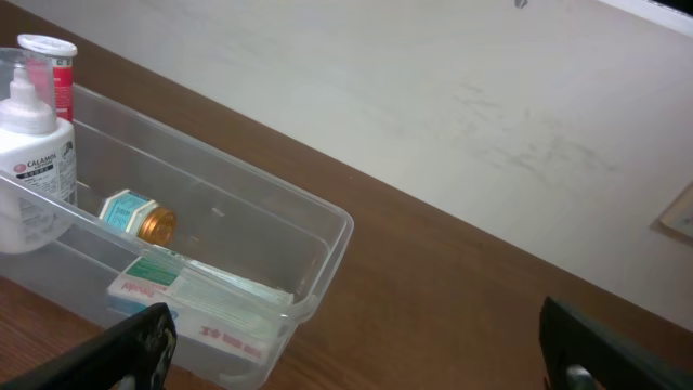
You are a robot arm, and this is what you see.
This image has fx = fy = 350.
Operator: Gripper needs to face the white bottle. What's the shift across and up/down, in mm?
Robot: Left 205 millimeters, up 10 millimeters
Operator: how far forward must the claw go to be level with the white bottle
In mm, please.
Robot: 154 millimeters
